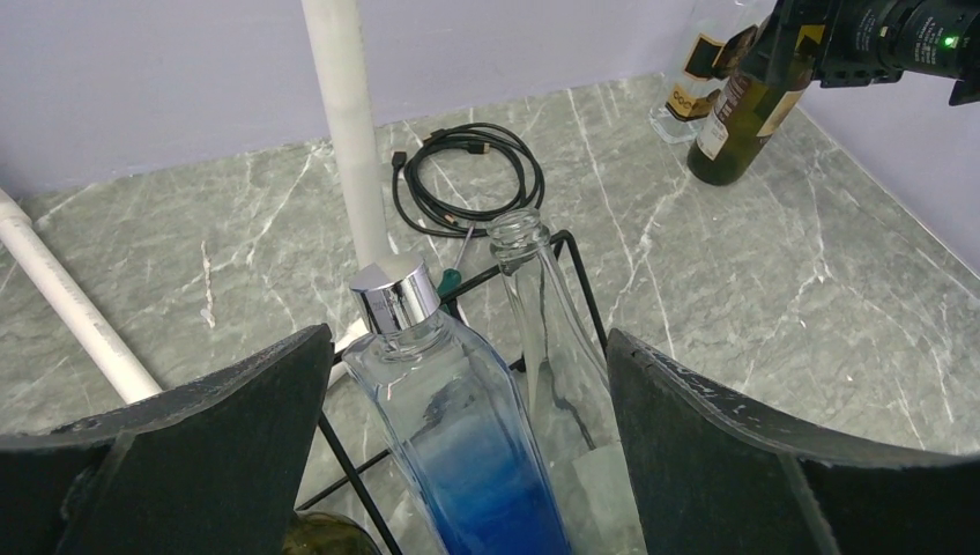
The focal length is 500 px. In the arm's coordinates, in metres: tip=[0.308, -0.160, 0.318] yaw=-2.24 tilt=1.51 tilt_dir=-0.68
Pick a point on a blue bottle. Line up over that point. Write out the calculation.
Blue bottle: pixel (485, 487)
Spot straight below the gripper: (454, 430)
Error right in the picture ≈ 0.017 m
Error up in the picture ≈ -0.016 m
Picture right, in the arm's axes = (cos(yaw), sin(yaw)) = (cos(-2.24), sin(-2.24)) = (-0.620, -0.784)
Picture up, in the arm's axes = (-sin(yaw), cos(yaw)) = (0.784, -0.620)
Move = error right * picture right + error up * picture up = 0.017 * (-0.620, -0.784) + (-0.016) * (0.784, -0.620) = (-0.023, -0.003) m
Goal = tip + move = (0.308, -0.160) + (-0.023, -0.003) = (0.285, -0.163) m
Distance to move = sqrt((-0.023)^2 + (-0.003)^2) = 0.023 m
Already lined up (within 0.02 m)? 0.023 >= 0.02, so no
